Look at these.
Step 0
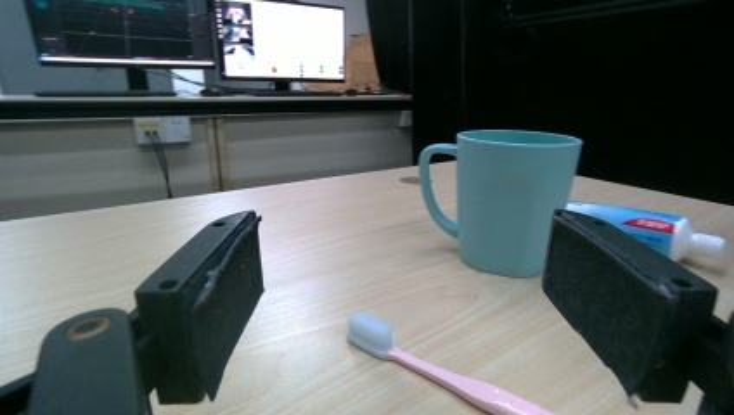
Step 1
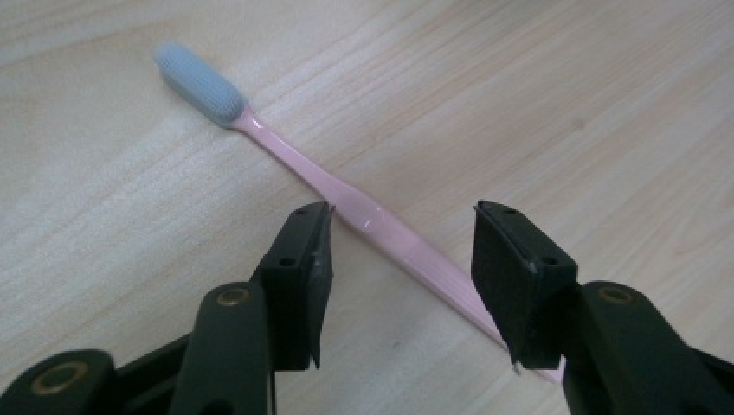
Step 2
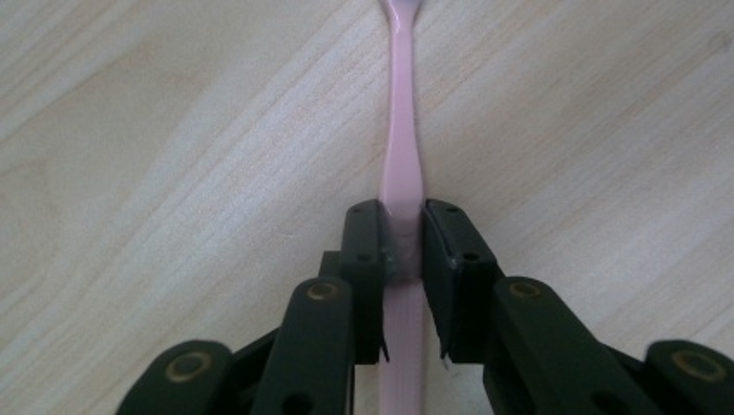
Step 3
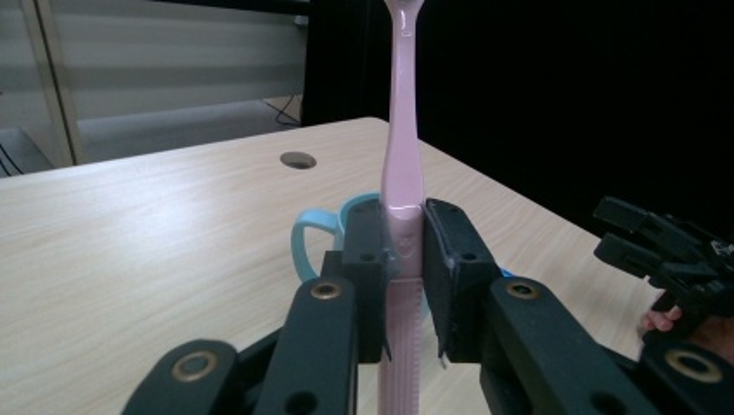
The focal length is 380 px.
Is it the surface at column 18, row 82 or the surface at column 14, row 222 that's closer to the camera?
surface at column 14, row 222

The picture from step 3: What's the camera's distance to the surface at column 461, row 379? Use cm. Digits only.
28.3

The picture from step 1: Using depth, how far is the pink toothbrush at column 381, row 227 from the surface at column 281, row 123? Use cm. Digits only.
5.1

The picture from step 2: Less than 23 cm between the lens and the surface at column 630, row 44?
Yep

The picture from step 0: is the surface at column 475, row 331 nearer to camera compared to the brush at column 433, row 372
Nope

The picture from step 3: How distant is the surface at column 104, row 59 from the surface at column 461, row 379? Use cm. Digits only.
140.5

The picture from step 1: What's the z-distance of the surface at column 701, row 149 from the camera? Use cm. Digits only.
18.6

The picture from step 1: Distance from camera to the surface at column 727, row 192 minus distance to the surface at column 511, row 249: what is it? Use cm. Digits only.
11.3

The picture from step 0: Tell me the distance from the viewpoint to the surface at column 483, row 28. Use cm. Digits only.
119.5

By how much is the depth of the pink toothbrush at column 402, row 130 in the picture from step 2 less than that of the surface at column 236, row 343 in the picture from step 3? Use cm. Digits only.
15.9

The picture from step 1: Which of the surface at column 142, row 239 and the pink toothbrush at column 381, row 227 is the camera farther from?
pink toothbrush at column 381, row 227

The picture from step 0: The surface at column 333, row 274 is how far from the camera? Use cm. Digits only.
28.3

